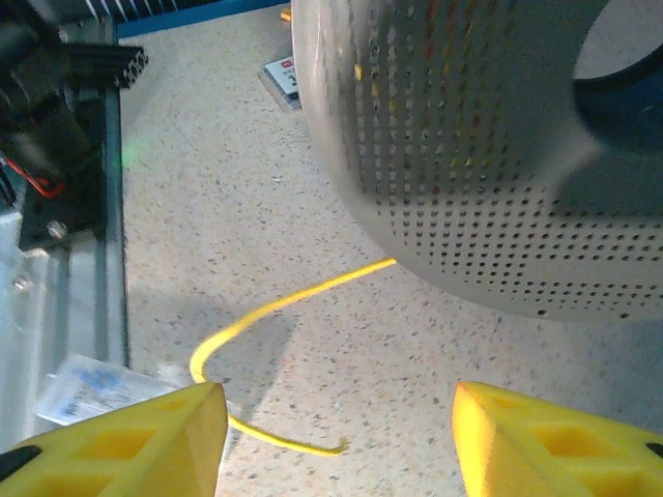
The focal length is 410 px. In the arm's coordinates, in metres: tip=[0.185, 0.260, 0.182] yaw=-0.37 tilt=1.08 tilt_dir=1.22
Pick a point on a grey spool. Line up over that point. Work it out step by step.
Grey spool: pixel (461, 152)
Spot straight below the gripper: (352, 485)
Offset right in the image: about 0.038 m
Offset up in the image: about 0.066 m
Image right, in the arm's axes = (cos(yaw), sin(yaw)) = (cos(-0.37), sin(-0.37)) = (0.932, -0.362)
Image up, in the arm's axes = (-sin(yaw), cos(yaw)) = (0.362, 0.932)
Move = offset right * image right + offset up * image up = 0.038 * (0.932, -0.362) + 0.066 * (0.362, 0.932) = (0.059, 0.048) m
Goal = tip + move = (0.185, 0.260) + (0.059, 0.048) = (0.244, 0.308) m
Distance to move = sqrt(0.059^2 + 0.048^2) = 0.076 m
Lined up to begin with (within 0.02 m)? 0.076 >= 0.02, so no
